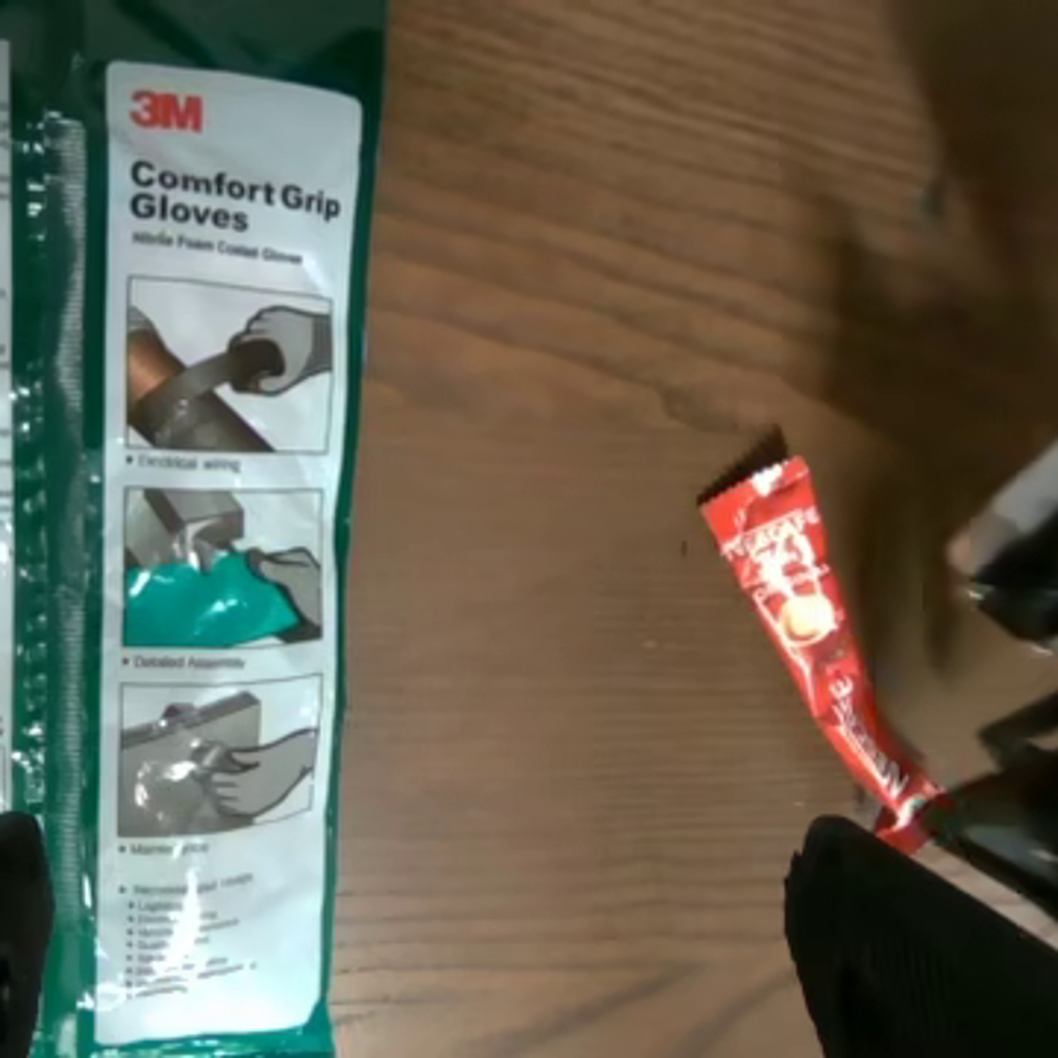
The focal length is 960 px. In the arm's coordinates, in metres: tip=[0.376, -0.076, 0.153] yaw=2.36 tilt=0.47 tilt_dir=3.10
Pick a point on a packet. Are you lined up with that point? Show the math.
Packet: at (57, 180)
Going straight down, the gripper lands at: (197, 588)
Offset right in the picture ≈ -0.028 m
Offset up in the picture ≈ 0.092 m
Picture right, in the arm's axes = (cos(yaw), sin(yaw)) = (cos(2.36), sin(2.36)) = (-0.710, 0.704)
Picture up, in the arm's axes = (-sin(yaw), cos(yaw)) = (-0.704, -0.710)
Move = offset right × picture right + offset up × picture up = -0.028 × (-0.710, 0.704) + 0.092 × (-0.704, -0.710) = (-0.045, -0.085) m
New position = tip + move = (0.376, -0.076) + (-0.045, -0.085) = (0.331, -0.161) m
Distance to move = √((-0.045)² + (-0.085)²) = 0.096 m
Lined up (within 0.02 m)? 0.096 ≥ 0.02, so no
